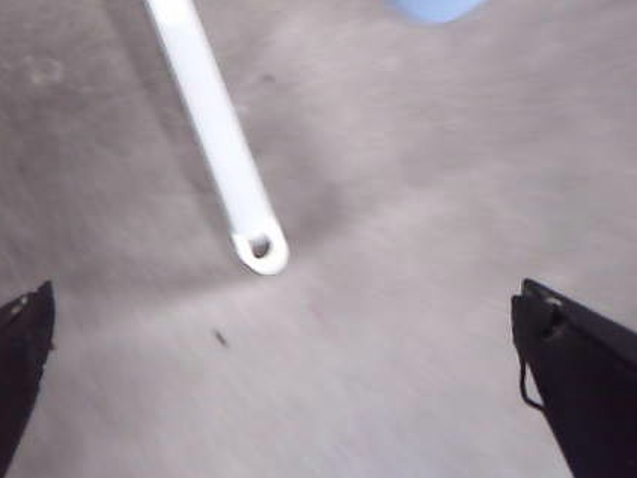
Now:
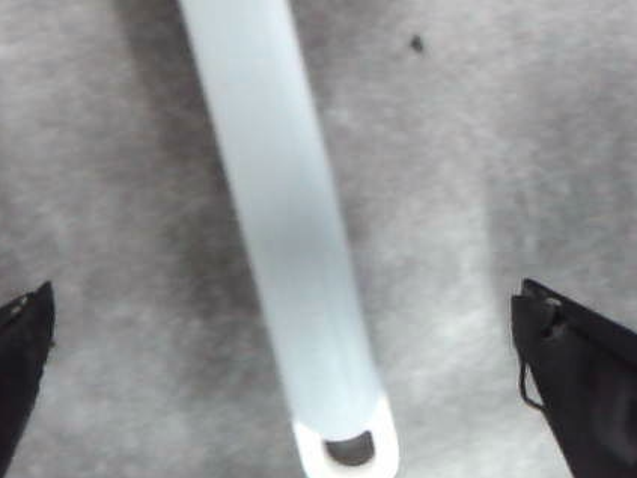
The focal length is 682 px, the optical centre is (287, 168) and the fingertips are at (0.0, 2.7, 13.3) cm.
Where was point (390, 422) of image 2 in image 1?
[279, 231]
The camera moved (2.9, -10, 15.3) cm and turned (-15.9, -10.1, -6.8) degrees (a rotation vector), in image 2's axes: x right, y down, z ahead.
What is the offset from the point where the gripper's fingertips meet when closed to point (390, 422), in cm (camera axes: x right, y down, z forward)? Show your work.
Match in image 1: (279, 231)
Lens distortion: small
With the camera's turn undone = (279, 231) rotated by (15.9, 10.1, 6.8) degrees = (405, 46)
Disparity in y = 46 - 422 = -376 px
Pixels from centre = 46 - 168 = -122 px
Depth = (focal length * move down - pixels from centre * move ahead) / disparity = (682 * (-10) - (-122) * 15.3) / (-376) = (-6820 - (-1866.6)) / (-376) = -4953.4 / (-376) = 13.2 cm
Right of the camera = (x - centre x) * depth / focal length = (390 - 287) * 13.2 / 682 = 2.0 cm
Down from the camera = (y - centre y) * depth / focal length = (422 - 168) * 13.2 / 682 = 4.9 cm
From the fingertips = (right, down, depth) - fingertips = (2.0, 4.9, 13.2) - (0.0, 2.7, 13.3) = (2.0, 2.2, -0.1) cm
Would the fingertips close on that exact spot? no
